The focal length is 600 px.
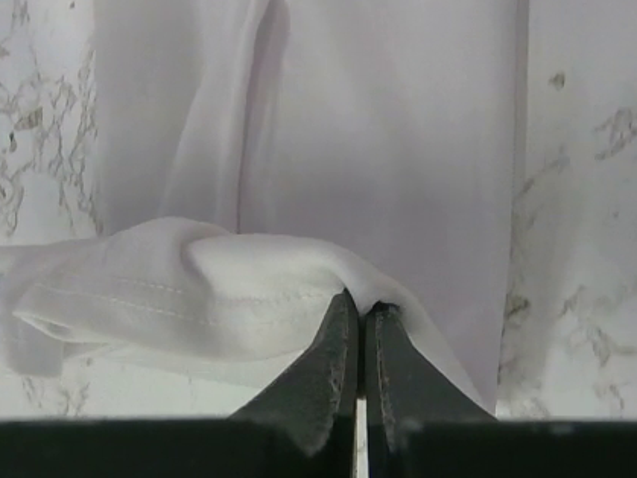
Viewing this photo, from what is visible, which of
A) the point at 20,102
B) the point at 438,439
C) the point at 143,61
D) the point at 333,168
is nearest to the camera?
the point at 438,439

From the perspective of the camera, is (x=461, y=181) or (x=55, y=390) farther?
(x=55, y=390)

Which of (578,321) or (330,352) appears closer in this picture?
(330,352)

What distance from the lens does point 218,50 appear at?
0.269 metres

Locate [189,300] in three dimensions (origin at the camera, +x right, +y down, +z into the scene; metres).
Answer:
(-0.037, 0.018, 0.174)

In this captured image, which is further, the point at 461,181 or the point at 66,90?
the point at 66,90

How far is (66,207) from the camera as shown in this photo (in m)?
0.338

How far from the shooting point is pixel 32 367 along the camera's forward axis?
20.9 cm

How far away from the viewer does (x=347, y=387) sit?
9.0cm

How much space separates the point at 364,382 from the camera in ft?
0.318

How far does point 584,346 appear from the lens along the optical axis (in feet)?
0.665

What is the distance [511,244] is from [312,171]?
0.088m

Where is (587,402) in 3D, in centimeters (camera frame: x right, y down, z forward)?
(9.6, 5.9, 20.5)

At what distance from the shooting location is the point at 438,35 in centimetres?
21.5

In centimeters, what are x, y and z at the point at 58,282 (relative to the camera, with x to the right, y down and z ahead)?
(-8.1, 1.4, 19.4)

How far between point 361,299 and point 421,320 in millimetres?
16

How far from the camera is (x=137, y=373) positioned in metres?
0.326

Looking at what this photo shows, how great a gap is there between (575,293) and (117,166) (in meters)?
0.228

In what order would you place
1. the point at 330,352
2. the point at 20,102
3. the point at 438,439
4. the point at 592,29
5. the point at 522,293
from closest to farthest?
the point at 438,439 → the point at 330,352 → the point at 592,29 → the point at 522,293 → the point at 20,102

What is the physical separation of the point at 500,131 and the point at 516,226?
0.034 m

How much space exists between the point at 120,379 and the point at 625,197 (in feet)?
0.884

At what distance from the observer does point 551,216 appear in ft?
0.665

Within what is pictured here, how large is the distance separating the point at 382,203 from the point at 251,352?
0.091 meters
